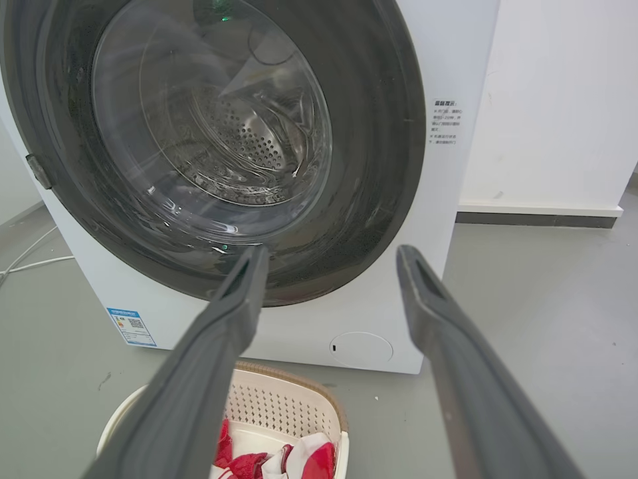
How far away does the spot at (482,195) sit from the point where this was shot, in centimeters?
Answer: about 107.0 cm
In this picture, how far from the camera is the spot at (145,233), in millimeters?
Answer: about 486 mm
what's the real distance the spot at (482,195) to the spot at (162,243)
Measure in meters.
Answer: about 0.978 m
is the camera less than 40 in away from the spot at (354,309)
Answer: yes
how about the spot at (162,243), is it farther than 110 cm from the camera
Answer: no
